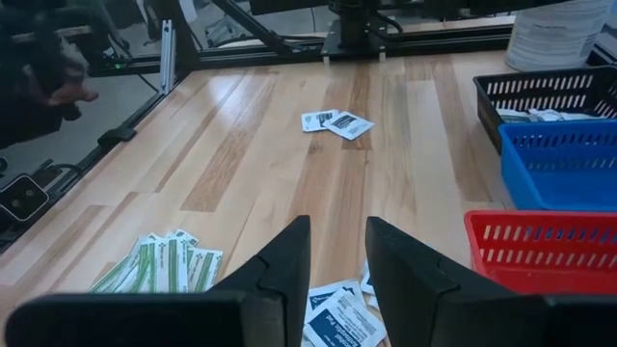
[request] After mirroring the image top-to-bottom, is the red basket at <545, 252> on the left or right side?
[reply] right
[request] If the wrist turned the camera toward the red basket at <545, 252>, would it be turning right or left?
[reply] right
